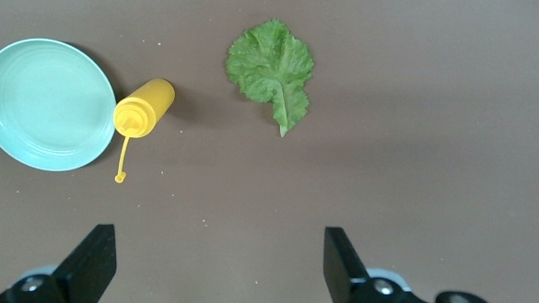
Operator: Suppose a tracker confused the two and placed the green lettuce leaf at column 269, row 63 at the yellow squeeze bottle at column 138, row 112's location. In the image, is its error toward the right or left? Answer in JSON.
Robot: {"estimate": "left"}
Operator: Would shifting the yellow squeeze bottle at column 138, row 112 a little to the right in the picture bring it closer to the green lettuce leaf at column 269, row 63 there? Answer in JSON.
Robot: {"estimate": "yes"}
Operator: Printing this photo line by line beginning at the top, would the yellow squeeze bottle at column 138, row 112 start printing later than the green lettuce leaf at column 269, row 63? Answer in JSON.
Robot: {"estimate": "yes"}
